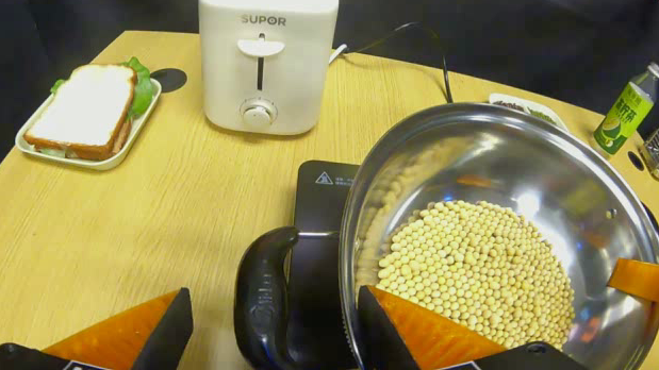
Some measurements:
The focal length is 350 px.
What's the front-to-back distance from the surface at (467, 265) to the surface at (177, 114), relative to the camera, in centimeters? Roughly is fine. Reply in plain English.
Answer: The surface at (177, 114) is 11 cm farther back.
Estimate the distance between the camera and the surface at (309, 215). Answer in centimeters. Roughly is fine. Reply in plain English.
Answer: The depth is 23 cm.
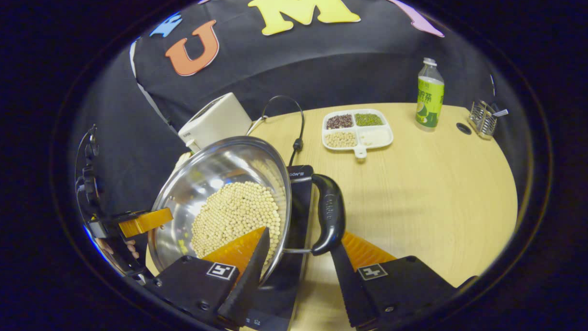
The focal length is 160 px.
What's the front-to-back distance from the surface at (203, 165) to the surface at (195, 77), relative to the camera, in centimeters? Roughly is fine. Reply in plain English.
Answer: The surface at (195, 77) is 22 cm farther back.
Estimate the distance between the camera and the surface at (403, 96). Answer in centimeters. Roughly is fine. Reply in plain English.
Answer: The depth is 44 cm.
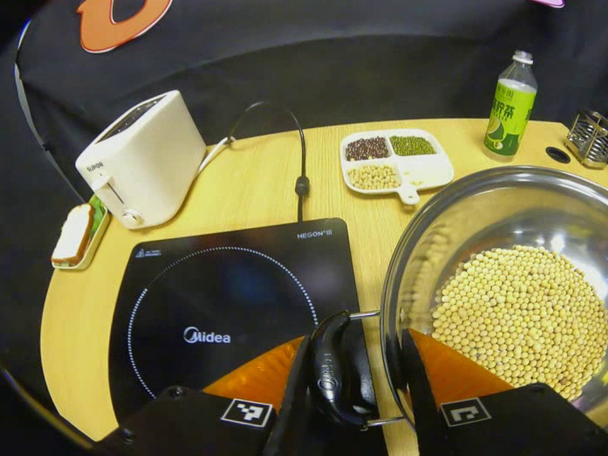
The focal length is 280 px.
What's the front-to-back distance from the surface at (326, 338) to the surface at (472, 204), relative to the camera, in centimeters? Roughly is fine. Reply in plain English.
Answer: The surface at (472, 204) is 5 cm farther back.
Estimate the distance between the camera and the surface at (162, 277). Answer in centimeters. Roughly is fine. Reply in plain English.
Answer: The depth is 26 cm.
